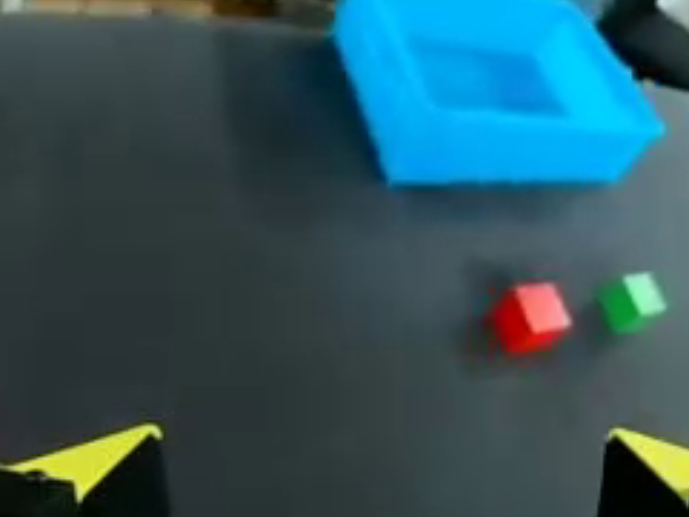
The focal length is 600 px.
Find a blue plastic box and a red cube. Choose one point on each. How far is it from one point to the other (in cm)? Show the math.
Blue plastic box: pixel (487, 81), depth ≈ 50.9 cm
Red cube: pixel (533, 318), depth ≈ 33.6 cm
Gap across the image ≈ 17.6 cm
Depth gap = 50.9 − 33.6 = 17.3 cm
Total distance = √(gap across the image² + depth gap²) = √(17.6² + 17.3²) = 24.7 cm
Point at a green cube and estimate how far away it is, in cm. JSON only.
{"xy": [633, 301], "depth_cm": 37.8}
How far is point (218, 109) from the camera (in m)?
0.38
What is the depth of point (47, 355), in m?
0.24
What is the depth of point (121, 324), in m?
0.27
